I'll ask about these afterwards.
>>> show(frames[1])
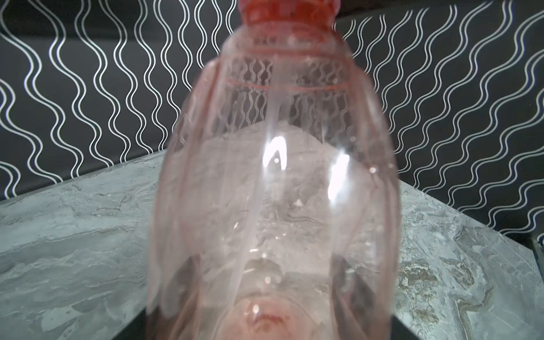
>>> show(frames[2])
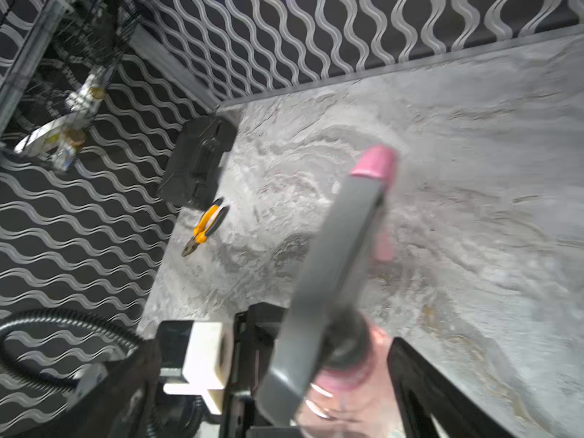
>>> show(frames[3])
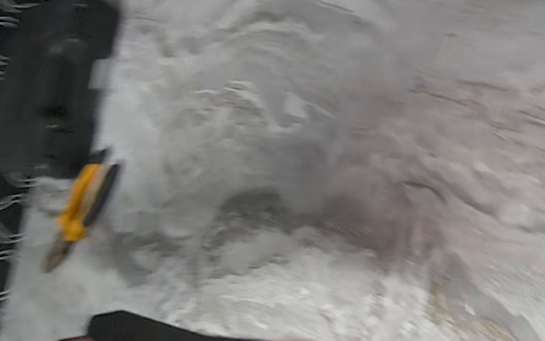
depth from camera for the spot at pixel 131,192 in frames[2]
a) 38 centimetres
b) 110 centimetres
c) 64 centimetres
c)
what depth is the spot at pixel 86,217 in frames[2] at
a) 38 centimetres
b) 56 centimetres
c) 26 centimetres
b)
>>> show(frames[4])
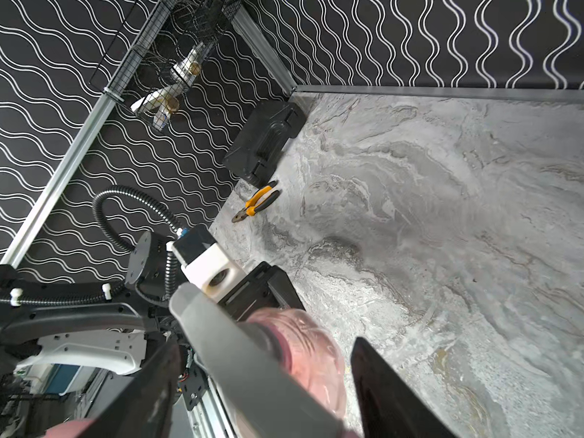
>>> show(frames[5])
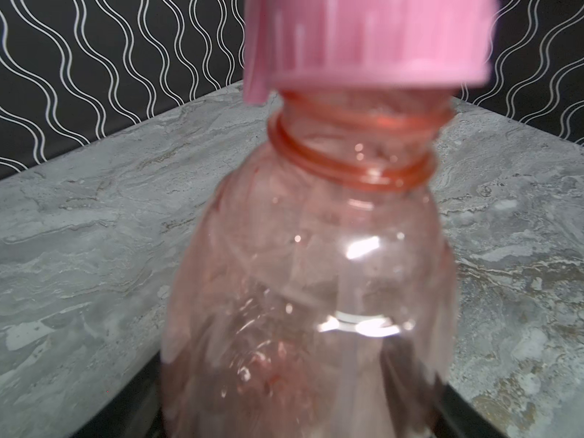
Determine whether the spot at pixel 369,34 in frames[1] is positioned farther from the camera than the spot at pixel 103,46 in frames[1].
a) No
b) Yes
b)
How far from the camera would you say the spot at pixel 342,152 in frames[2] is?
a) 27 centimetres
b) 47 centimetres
b)
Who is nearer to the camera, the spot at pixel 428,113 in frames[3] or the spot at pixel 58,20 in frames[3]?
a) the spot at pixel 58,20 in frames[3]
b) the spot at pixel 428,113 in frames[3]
b)
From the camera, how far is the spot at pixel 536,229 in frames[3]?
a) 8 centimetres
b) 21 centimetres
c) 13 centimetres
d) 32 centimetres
d)
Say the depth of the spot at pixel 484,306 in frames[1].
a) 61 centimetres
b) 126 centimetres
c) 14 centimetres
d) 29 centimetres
d)
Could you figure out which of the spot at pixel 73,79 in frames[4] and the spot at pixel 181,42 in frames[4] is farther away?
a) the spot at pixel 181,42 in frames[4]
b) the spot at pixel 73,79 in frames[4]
a)
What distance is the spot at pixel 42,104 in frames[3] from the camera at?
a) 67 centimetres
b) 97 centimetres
a)
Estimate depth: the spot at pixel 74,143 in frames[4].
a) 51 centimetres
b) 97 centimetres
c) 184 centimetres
a)
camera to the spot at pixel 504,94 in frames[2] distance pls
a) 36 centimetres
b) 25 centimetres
a)
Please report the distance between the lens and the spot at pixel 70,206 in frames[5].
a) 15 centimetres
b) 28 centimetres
b)
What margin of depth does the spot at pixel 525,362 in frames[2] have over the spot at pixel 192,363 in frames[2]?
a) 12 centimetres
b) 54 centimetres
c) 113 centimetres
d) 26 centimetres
a)
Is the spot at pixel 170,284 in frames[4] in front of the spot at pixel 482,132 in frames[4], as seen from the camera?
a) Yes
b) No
a)
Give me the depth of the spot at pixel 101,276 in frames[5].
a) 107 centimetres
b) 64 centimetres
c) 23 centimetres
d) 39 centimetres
c)
